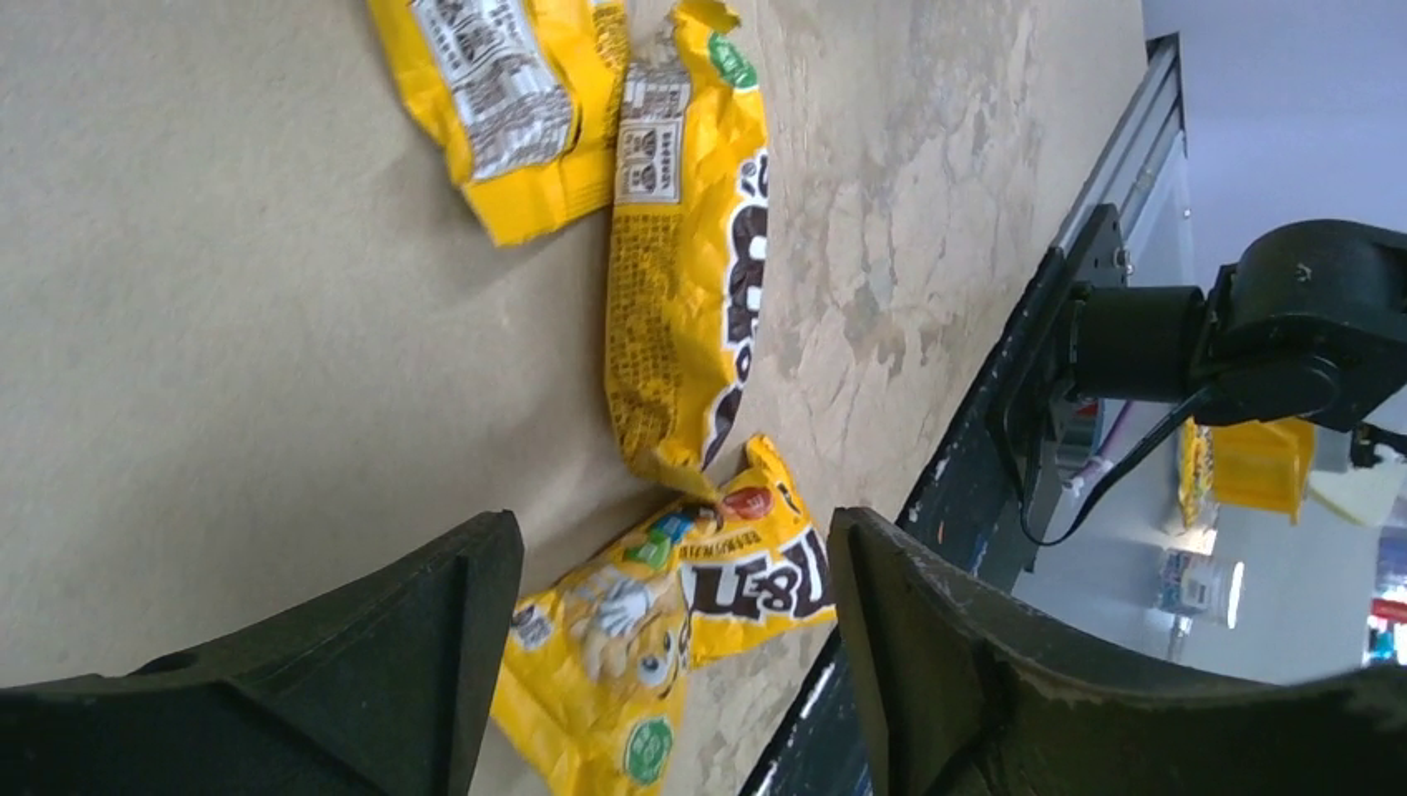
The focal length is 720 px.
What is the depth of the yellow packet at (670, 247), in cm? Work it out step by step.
Real size ≈ 3.5 cm
Endpoints: (610, 243), (764, 254)
Size in the image = √((764 - 610)² + (254 - 243)²) = 154 px
Distance from the camera = focal length · real size / size in the image = 720 · 3.5 / 154 = 16.4 cm
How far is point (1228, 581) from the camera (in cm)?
60.8
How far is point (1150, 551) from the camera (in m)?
0.61
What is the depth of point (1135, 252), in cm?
50.5
